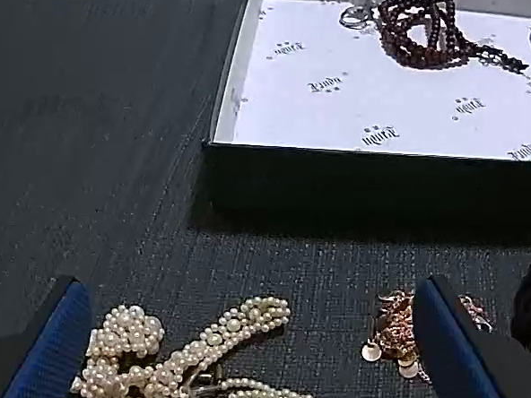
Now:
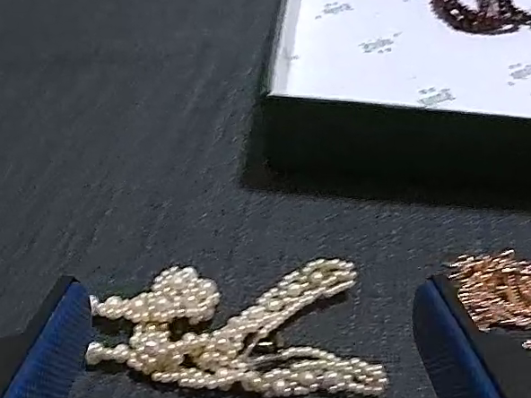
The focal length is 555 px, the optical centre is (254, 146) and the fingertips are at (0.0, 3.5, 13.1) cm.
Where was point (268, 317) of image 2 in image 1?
[208, 351]
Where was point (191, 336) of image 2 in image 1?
[137, 369]
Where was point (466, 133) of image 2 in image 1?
[406, 172]
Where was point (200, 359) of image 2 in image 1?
[145, 389]
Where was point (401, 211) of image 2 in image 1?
[338, 249]
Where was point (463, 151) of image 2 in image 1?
[403, 189]
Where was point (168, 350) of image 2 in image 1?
[114, 382]
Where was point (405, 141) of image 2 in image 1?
[346, 182]
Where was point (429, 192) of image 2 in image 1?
[367, 230]
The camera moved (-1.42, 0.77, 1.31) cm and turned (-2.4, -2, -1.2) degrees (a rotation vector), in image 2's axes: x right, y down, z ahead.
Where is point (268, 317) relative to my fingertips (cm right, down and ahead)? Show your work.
In image 1: (208, 351)
Lens distortion: too large to triangulate
Depth ≈ 16.0 cm
Right of the camera ≈ 0.4 cm
Down from the camera ≈ 5.1 cm
From the fingertips = (right, down, depth) - fingertips = (0.4, 5.1, 16.0) - (0.0, 3.5, 13.1) = (0.4, 1.6, 2.9) cm
If I closed now, would that point be between the fingertips? no
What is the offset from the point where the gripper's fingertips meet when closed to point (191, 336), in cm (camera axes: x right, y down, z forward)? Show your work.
In image 1: (137, 369)
Lens distortion: too large to triangulate
Depth ≈ 15.0 cm
Right of the camera ≈ -1.8 cm
Down from the camera ≈ 5.4 cm
From the fingertips = (right, down, depth) - fingertips = (-1.8, 5.4, 15.0) - (0.0, 3.5, 13.1) = (-1.8, 1.9, 1.9) cm
If I closed now, would that point be between the fingertips? no
